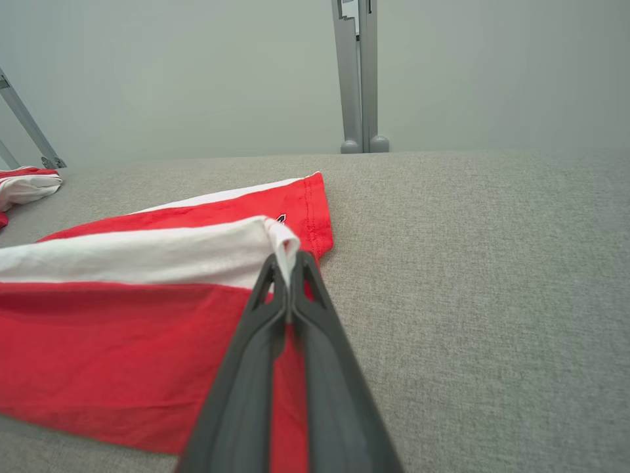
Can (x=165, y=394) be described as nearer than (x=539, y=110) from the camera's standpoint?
Yes

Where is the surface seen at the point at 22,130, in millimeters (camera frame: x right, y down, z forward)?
(-889, -325, 876)

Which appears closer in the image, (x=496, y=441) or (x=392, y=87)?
(x=496, y=441)

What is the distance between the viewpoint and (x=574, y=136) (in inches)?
23.92

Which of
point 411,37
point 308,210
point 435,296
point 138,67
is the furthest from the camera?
point 138,67

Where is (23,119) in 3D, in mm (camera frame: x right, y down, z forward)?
(-874, -355, 864)

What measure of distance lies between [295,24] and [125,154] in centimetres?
61.9

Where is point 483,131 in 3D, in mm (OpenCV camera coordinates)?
(314, -198, 639)

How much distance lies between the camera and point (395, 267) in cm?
23.9

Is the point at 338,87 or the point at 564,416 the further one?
the point at 338,87

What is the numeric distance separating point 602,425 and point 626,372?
35mm

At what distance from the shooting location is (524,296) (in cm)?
21.3

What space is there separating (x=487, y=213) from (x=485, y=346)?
0.124 m

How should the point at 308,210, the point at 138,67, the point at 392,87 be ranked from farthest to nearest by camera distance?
the point at 138,67
the point at 392,87
the point at 308,210

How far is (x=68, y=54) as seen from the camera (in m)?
0.710

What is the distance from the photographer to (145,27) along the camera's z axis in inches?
24.88

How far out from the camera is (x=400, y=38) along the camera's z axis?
57.0 centimetres

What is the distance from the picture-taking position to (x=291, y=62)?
62.1cm

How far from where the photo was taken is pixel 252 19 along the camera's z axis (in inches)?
22.99

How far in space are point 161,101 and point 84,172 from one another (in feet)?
1.101

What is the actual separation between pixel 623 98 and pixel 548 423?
0.632 metres

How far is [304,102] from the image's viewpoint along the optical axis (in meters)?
0.666

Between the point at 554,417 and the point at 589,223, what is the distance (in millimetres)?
158
